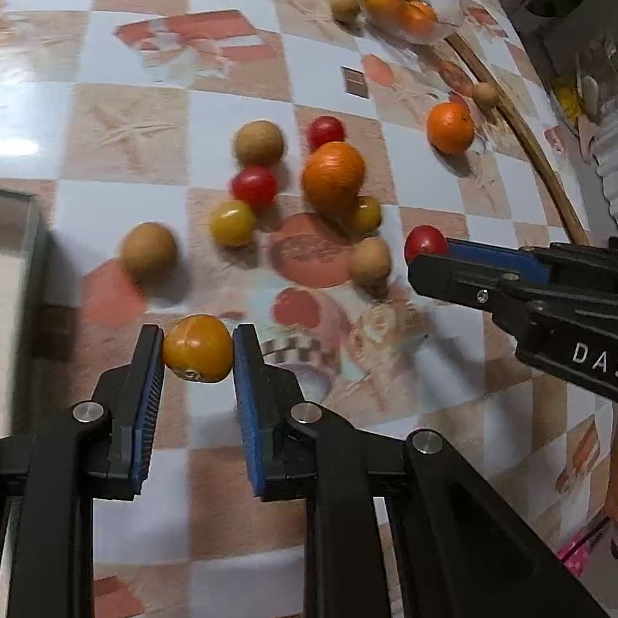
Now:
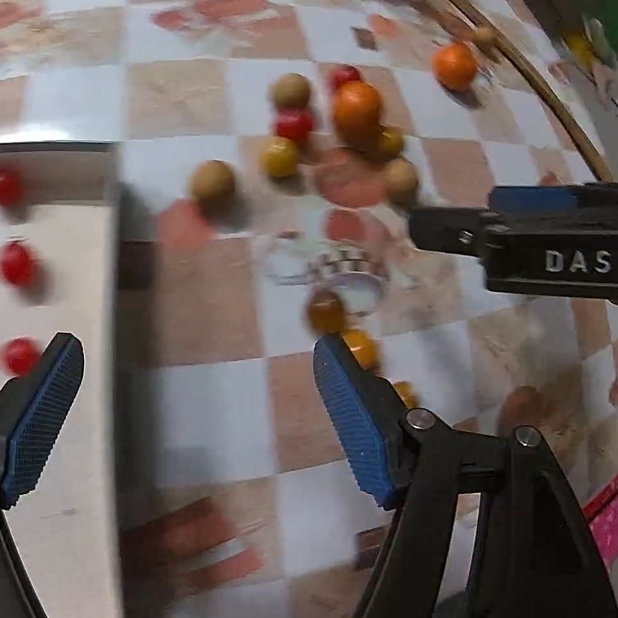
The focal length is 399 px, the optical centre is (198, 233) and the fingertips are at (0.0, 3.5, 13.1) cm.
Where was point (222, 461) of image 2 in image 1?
[129, 543]
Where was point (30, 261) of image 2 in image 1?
out of view
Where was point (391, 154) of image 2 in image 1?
[364, 228]
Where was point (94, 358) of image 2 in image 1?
[0, 431]
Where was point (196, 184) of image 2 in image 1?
[131, 247]
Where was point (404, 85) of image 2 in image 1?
[390, 143]
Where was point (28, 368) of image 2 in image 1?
out of view
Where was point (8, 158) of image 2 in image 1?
out of view
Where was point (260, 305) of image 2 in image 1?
[190, 392]
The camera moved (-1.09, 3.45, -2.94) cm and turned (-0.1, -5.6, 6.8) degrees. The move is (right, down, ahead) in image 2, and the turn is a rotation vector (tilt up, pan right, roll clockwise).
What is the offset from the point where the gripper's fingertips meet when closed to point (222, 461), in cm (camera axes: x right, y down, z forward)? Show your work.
Same point in image 1: (129, 543)
Lens distortion: too large to triangulate
Depth: about 17.2 cm
Right of the camera: about 1.2 cm
Down from the camera: about 11.1 cm
Offset = (right, down, depth) - fingertips = (1.2, 11.1, 17.2) - (0.0, 3.5, 13.1) = (1.2, 7.6, 4.1) cm
Would closing now pinch that exact spot? no
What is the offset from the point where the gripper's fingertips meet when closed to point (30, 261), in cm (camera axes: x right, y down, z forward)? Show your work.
Same point in image 1: out of view, so can't triangulate
Depth: about 18.1 cm
Right of the camera: about -8.2 cm
Down from the camera: about 1.3 cm
Offset = (right, down, depth) - fingertips = (-8.2, 1.3, 18.1) - (0.0, 3.5, 13.1) = (-8.2, -2.2, 5.0) cm
Would closing now pinch that exact spot? no
